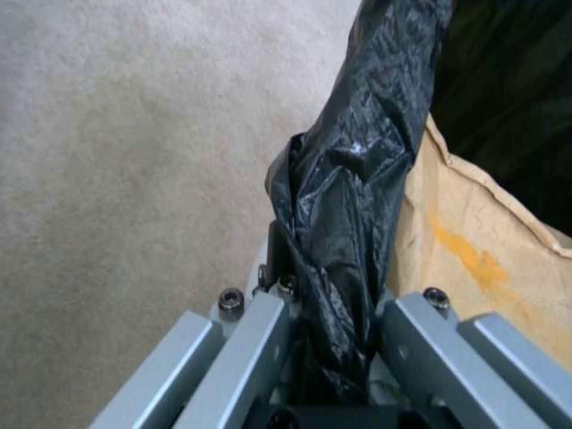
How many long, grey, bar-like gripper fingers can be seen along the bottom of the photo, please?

Four fingers

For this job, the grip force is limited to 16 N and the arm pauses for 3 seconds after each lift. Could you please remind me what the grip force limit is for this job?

16 N

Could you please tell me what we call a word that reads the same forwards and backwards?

A palindrome

What's the depth of point (420,182) in this frame? A rough figure will do.

about 14 cm

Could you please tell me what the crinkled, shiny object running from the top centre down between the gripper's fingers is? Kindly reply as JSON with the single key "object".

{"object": "black plastic bag"}

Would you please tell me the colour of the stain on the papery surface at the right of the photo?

The stain is yellow-orange.

